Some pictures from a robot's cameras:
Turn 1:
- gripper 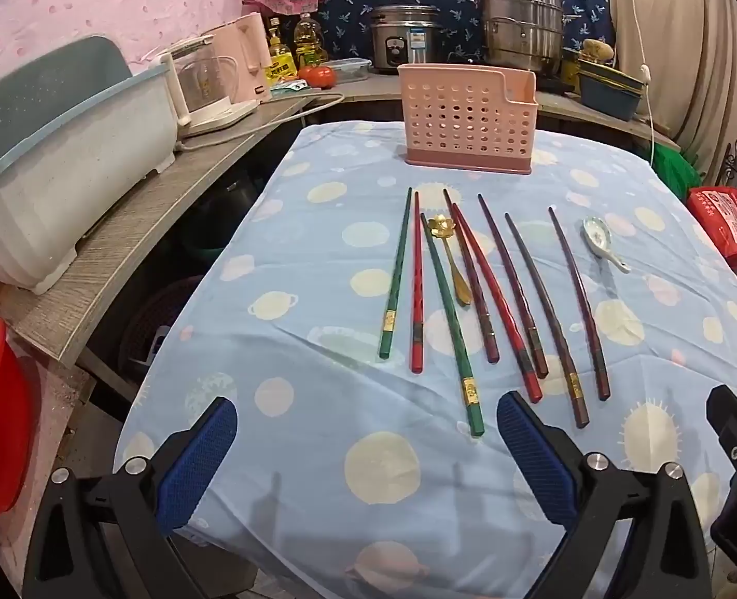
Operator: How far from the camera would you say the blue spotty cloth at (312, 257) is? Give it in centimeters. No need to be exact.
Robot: Around 31 centimetres.
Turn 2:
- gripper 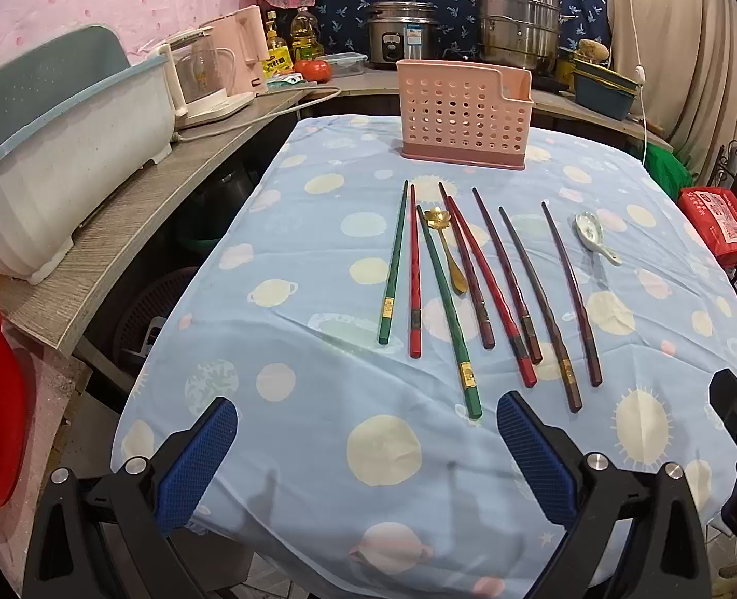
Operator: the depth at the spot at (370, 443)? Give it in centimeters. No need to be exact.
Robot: Around 19 centimetres.
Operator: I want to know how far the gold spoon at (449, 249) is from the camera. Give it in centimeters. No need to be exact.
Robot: Around 30 centimetres.
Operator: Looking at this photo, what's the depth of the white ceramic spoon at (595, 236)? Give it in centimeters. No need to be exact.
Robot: Around 30 centimetres.
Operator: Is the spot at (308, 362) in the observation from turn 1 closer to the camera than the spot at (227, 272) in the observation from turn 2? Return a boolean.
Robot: True
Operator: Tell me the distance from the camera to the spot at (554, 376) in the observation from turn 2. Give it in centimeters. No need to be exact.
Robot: Around 20 centimetres.
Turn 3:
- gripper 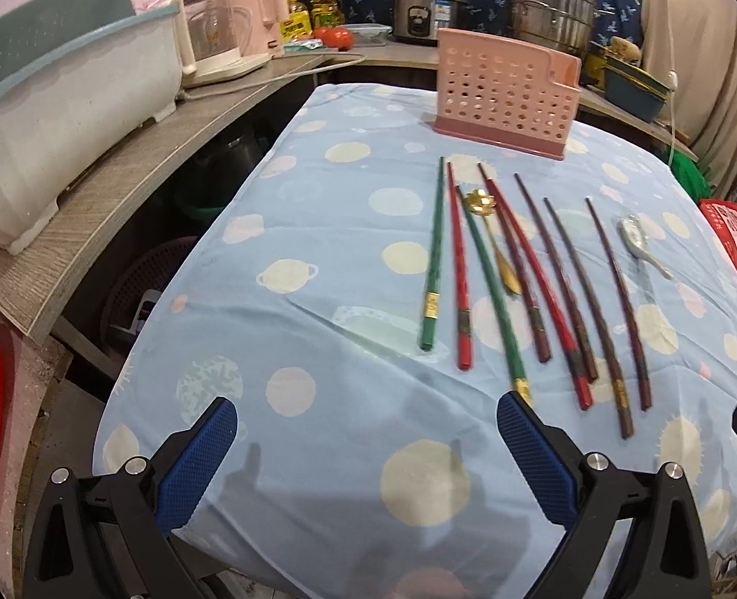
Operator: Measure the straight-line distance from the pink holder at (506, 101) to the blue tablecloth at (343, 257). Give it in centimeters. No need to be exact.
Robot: Around 30 centimetres.
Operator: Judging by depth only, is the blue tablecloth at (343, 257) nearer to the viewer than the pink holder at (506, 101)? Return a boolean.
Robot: True
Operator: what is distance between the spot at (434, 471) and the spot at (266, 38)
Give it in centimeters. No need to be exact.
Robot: Around 81 centimetres.
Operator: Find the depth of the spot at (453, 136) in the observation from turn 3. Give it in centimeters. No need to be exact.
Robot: Around 37 centimetres.
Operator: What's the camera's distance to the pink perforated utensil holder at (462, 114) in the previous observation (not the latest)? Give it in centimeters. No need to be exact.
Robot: Around 37 centimetres.
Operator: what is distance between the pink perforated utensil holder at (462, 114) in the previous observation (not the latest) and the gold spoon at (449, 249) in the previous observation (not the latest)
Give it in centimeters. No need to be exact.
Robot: Around 22 centimetres.
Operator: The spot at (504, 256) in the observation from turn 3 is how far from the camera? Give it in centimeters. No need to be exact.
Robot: Around 24 centimetres.
